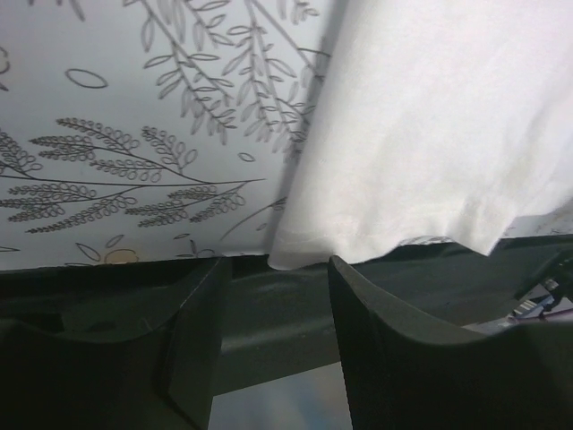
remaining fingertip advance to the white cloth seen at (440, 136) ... 2.5 cm
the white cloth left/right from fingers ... Right 6.1 cm
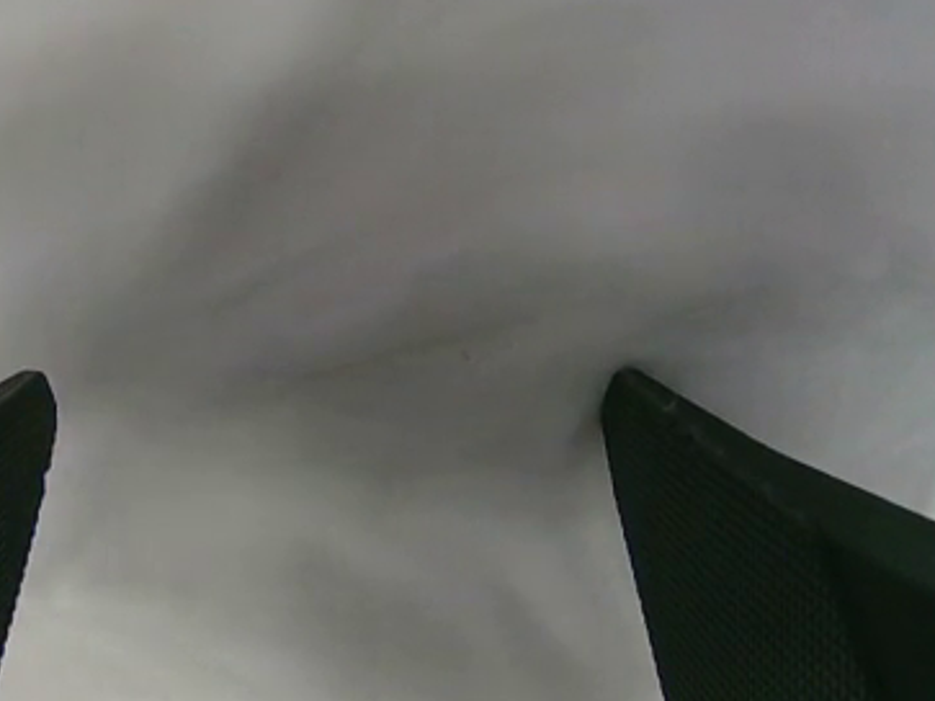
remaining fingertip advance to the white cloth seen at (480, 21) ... 2.8 cm
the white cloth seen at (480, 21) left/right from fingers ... Right 2.0 cm
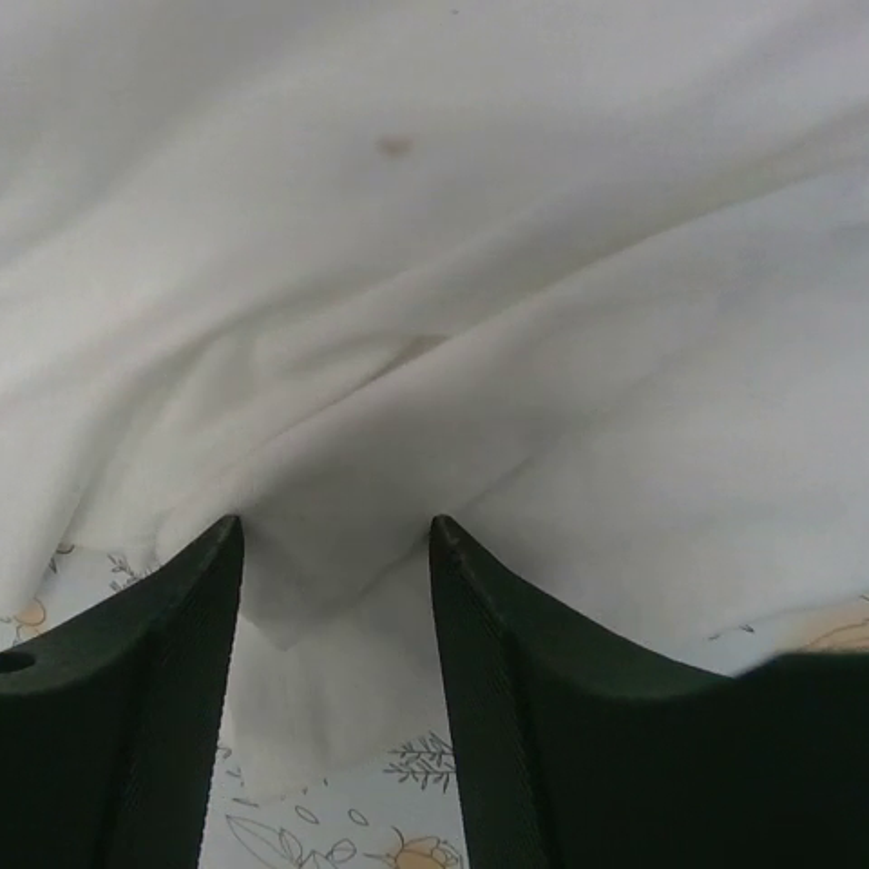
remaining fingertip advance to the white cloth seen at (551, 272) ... 3.5 cm
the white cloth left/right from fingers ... Right 4.3 cm
